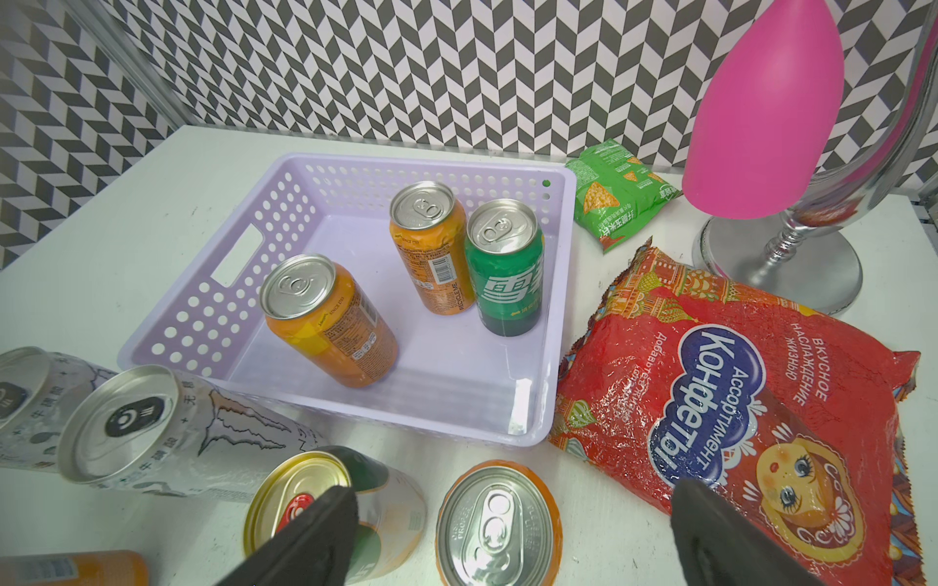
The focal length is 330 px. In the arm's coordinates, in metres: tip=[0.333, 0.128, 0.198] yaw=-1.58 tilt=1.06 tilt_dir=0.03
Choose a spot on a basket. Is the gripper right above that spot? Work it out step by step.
Basket: at (203, 314)
Spot straight below the gripper: (507, 515)
Gap right in the picture ≈ -0.297 m
Gap up in the picture ≈ 0.158 m
Picture right, in the arm's axes = (cos(yaw), sin(yaw)) = (cos(-1.58), sin(-1.58)) = (-0.009, -1.000)
Picture up, in the arm's axes = (-sin(yaw), cos(yaw)) = (1.000, -0.009)
Move = gap right × picture right + gap up × picture up = -0.297 × (-0.009, -1.000) + 0.158 × (1.000, -0.009) = (0.161, 0.296) m
Goal = tip + move = (0.333, 0.128) + (0.161, 0.296) = (0.494, 0.424) m
Length of the move = √(0.161² + 0.296²) = 0.337 m
Lined up (within 0.02 m)? 0.337 ≥ 0.02, so no
